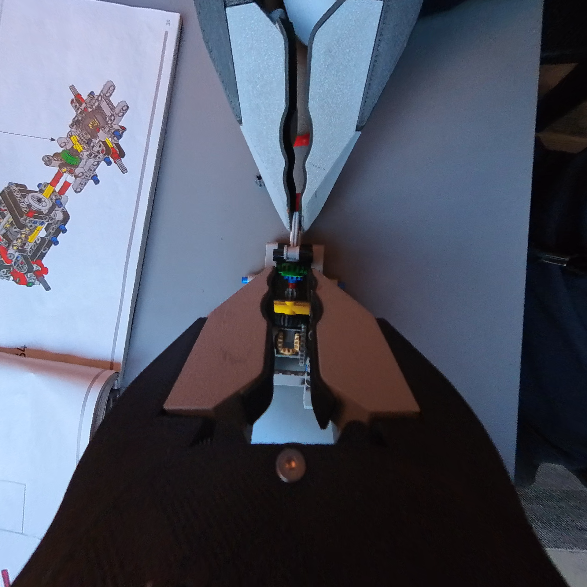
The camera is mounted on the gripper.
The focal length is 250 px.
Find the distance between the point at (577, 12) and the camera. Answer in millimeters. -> About 207 mm.
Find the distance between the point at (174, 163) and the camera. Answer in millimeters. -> About 181 mm.
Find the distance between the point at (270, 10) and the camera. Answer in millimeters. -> About 108 mm.
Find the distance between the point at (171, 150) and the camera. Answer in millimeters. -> About 181 mm.
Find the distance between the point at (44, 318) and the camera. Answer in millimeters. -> About 174 mm.
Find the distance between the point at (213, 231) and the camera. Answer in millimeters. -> About 181 mm.
